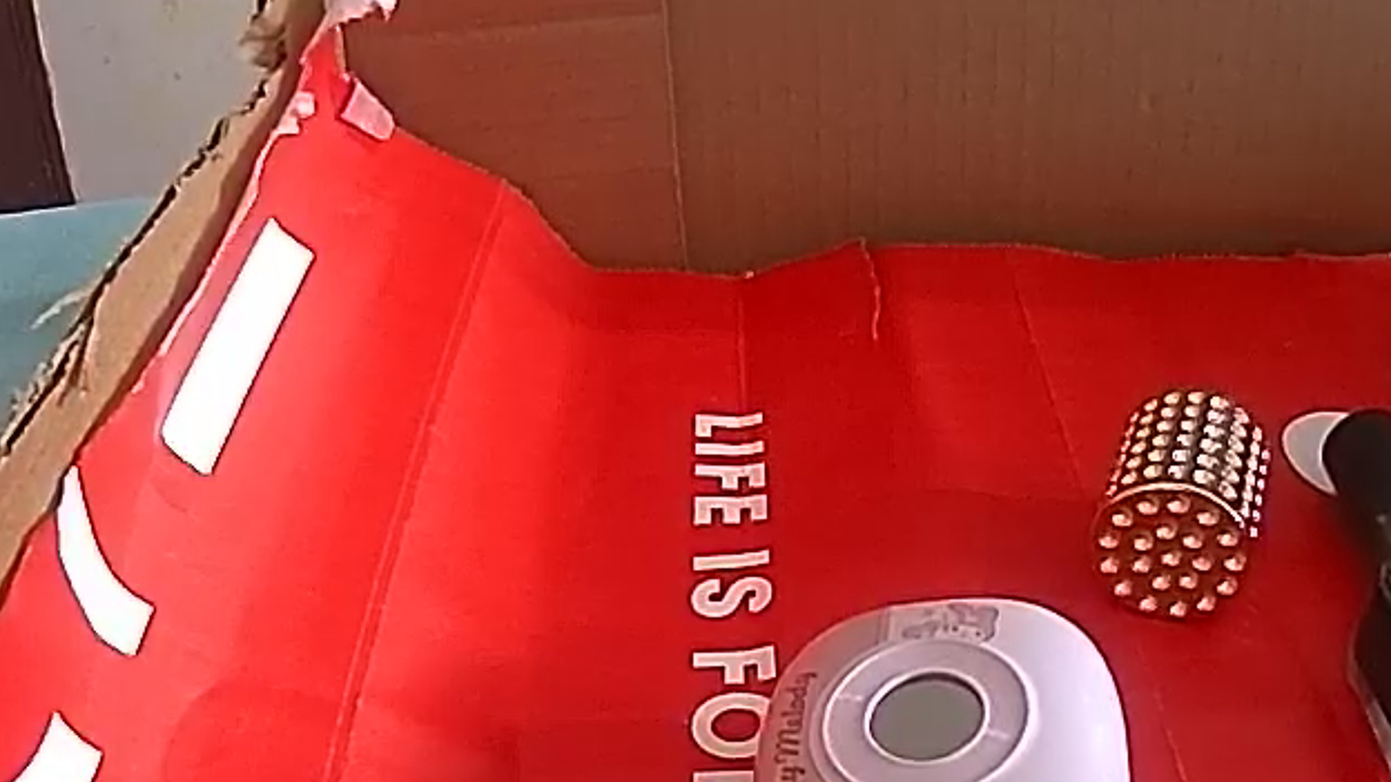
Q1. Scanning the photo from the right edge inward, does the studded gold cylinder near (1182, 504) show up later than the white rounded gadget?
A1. No

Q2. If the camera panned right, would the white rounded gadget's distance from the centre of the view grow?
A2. No

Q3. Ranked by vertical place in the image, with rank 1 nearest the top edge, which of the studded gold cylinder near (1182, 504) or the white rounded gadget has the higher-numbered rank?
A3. The white rounded gadget

